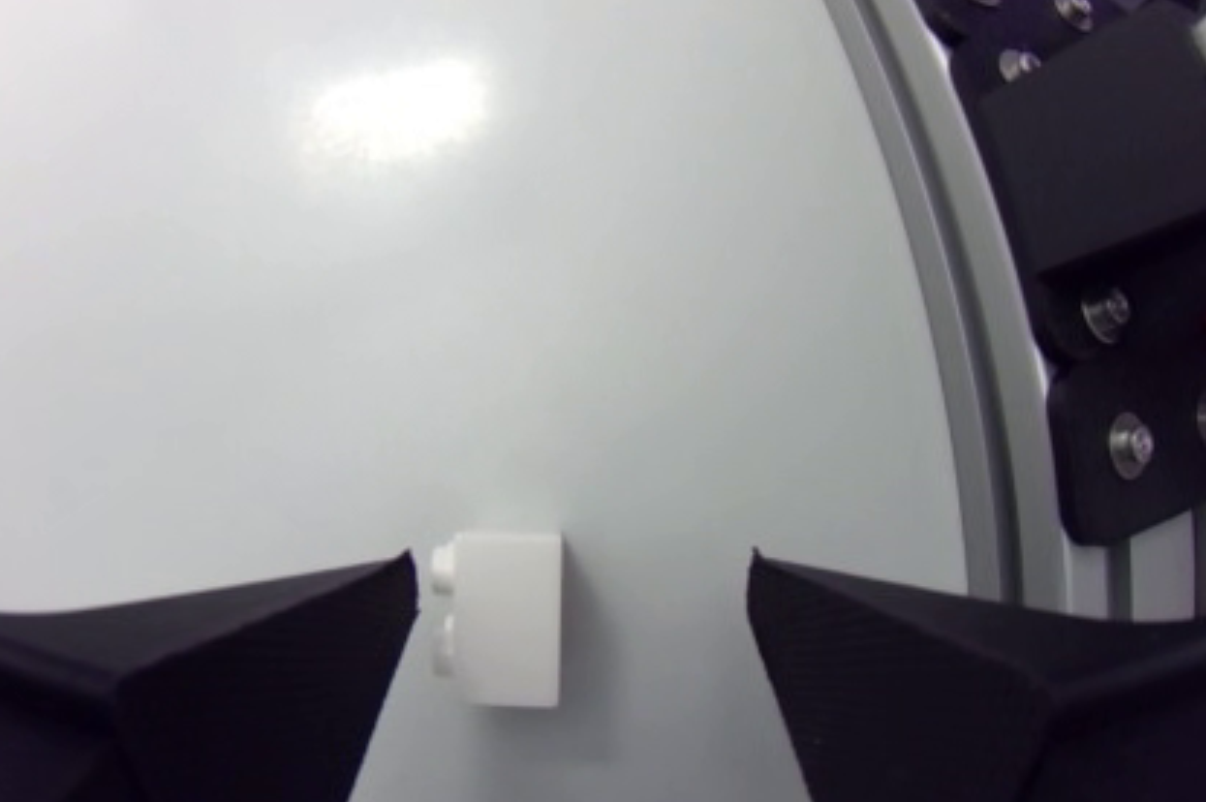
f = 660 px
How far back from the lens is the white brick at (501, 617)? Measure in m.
Roughly 0.111 meters
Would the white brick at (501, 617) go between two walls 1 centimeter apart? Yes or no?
No
